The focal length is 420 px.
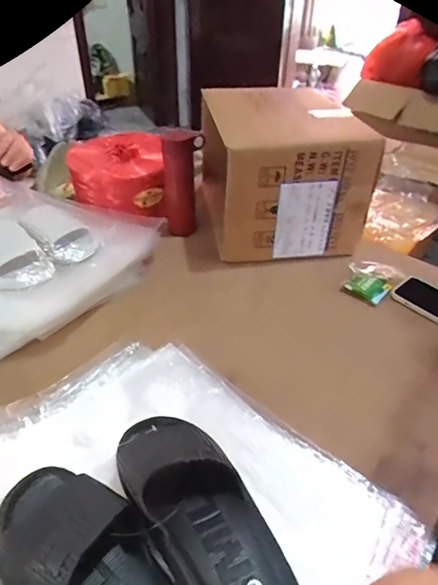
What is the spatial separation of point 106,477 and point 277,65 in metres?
2.477

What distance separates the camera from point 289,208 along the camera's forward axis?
0.751 metres

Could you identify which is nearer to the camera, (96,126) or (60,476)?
(60,476)

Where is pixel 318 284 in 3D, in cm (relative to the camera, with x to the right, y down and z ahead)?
(18.6, -1.4, 77.8)

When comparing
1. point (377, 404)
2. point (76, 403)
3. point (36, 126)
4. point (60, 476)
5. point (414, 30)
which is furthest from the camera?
point (36, 126)

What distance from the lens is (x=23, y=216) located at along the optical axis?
739 millimetres

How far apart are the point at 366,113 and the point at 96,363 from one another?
5.454ft

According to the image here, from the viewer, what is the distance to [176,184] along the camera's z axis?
83.8 cm

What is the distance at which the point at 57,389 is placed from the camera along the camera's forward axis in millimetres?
581

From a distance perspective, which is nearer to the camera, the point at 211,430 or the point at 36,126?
the point at 211,430

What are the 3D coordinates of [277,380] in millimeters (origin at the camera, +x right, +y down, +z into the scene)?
(123, 184, 872)

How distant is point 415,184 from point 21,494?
127.2 cm

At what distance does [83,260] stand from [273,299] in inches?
14.31

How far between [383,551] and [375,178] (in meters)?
0.549

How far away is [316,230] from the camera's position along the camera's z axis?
0.788 meters

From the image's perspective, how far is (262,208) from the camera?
75.0 cm

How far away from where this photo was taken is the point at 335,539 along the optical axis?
50.5 centimetres

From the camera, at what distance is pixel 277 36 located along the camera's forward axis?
2.257 metres

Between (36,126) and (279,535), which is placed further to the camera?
(36,126)

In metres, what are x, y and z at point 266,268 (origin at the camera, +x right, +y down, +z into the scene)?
(0.093, -0.046, 0.805)

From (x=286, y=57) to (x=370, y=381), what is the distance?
7.150ft

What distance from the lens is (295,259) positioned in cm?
80.8

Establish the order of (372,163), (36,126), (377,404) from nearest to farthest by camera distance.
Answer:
(372,163) < (377,404) < (36,126)
